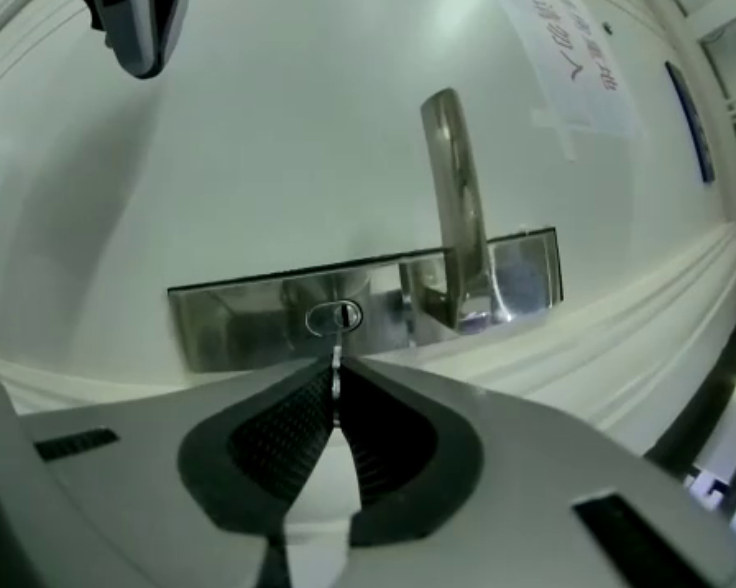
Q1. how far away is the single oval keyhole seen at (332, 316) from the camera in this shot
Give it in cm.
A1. 17.1 cm

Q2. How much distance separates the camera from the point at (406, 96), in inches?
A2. 6.4 in

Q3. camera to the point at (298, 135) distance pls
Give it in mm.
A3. 158 mm

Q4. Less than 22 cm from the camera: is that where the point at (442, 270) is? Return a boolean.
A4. true

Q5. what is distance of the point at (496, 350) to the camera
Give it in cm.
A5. 19.2 cm

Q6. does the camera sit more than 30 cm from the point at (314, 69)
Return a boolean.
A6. false

